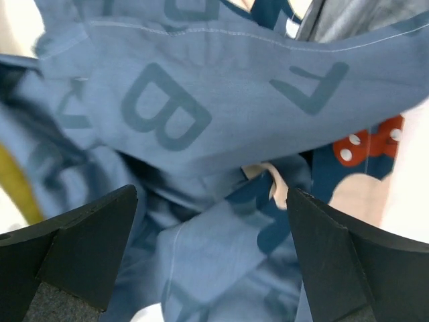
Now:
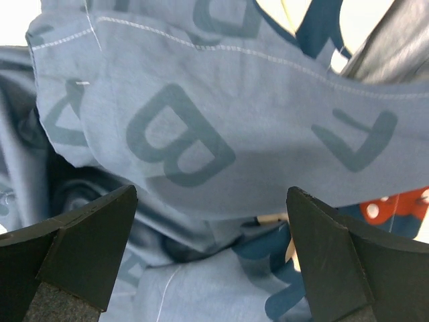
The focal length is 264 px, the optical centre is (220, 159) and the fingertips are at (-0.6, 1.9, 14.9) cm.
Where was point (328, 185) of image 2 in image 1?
[293, 130]
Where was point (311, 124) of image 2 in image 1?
[269, 79]
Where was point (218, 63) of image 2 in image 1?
[187, 43]
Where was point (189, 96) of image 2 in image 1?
[166, 71]
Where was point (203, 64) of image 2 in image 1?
[175, 45]
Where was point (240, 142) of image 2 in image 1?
[212, 102]
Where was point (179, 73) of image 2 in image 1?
[156, 54]
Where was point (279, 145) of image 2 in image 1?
[245, 101]
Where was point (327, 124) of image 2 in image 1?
[284, 78]
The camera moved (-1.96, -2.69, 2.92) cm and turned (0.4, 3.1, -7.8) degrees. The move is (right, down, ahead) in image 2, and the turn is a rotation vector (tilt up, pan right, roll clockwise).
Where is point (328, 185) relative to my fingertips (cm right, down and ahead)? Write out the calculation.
Same point in image 1: (293, 130)
Lens distortion: small
Without the rotation = (293, 130) rotated by (-0.4, -3.1, 7.8) degrees = (281, 141)
Shift in x = 281 - 328 = -47 px
Pixels from centre = 281 - 220 = 61 px
Depth = (focal length * move right - pixels from centre * move ahead) / shift = (264 * (-1.96) - 61 * 2.92) / (-47) = (-517.44 - 178.12) / (-47) = -695.56 / (-47) = 14.8 cm
Right of the camera = (x - centre x) * depth / focal length = (328 - 220) * 14.8 / 264 = 6.1 cm
Down from the camera = (y - centre y) * depth / focal length = (185 - 159) * 14.8 / 264 = 1.5 cm
Offset = (right, down, depth) - fingertips = (6.1, 1.5, 14.8) - (-0.6, 1.9, 14.9) = (6.7, -0.4, -0.1) cm
Would closing now pinch that exact spot? no
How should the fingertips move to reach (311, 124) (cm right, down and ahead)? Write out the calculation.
Same point in image 1: (269, 79)
Lens distortion: small
Without the rotation = (269, 79) rotated by (-0.4, -3.1, 7.8) degrees = (264, 88)
Shift in x = 264 - 311 = -47 px
Pixels from centre = 264 - 220 = 44 px
Depth = (focal length * move right - pixels from centre * move ahead) / shift = (264 * (-1.96) - 44 * 2.92) / (-47) = (-517.44 - 128.48) / (-47) = -645.92 / (-47) = 13.7 cm
Right of the camera = (x - centre x) * depth / focal length = (311 - 220) * 13.7 / 264 = 4.7 cm
Down from the camera = (y - centre y) * depth / focal length = (124 - 159) * 13.7 / 264 = -1.8 cm
Offset = (right, down, depth) - fingertips = (4.7, -1.8, 13.7) - (-0.6, 1.9, 14.9) = (5.3, -3.7, -1.2) cm
Would closing now pinch that exact spot? no
